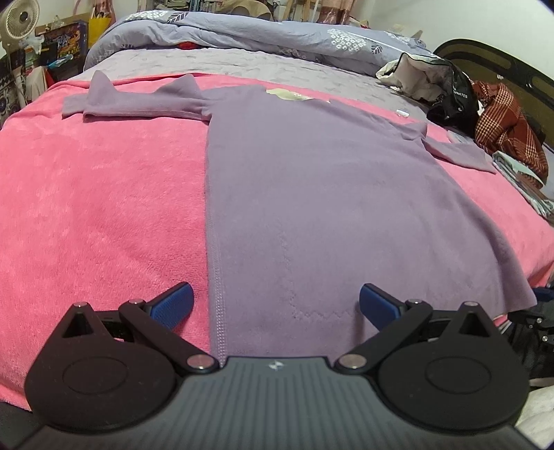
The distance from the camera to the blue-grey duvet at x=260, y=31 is 33.5 inches.
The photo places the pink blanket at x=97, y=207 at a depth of 6.6 inches.
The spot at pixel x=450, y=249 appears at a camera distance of 8.4 inches.
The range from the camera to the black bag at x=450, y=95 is 26.1 inches.
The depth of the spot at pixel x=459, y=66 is 44.3 inches.
